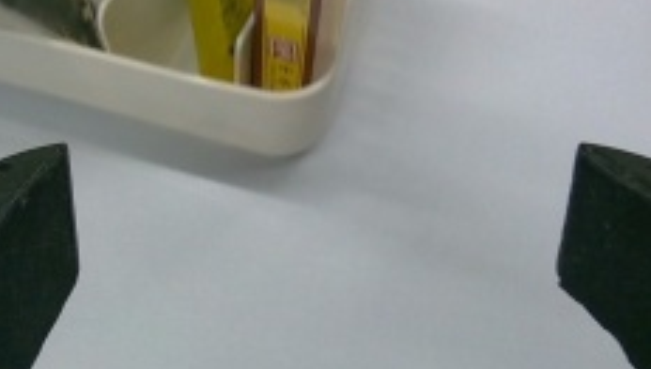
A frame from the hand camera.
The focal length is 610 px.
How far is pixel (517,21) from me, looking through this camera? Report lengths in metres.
about 0.313 m

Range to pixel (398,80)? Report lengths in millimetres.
about 286 mm

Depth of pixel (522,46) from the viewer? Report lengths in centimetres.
about 30.4 cm

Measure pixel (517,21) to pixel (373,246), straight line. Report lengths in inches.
about 6.0 in

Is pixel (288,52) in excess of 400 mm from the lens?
no

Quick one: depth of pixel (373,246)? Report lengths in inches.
about 9.4 in

